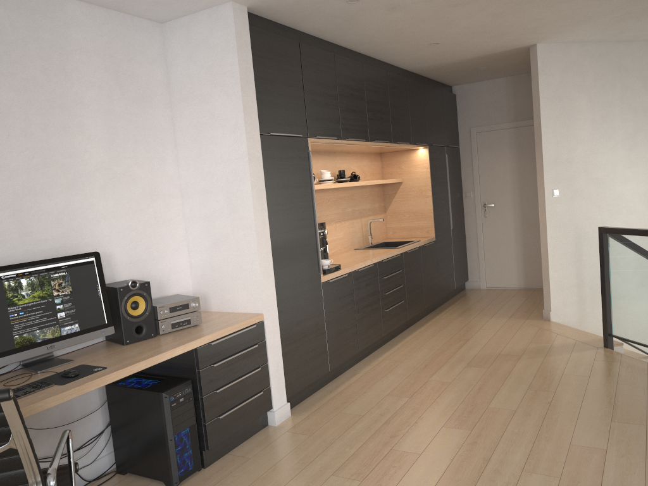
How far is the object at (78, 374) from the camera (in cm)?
264.1
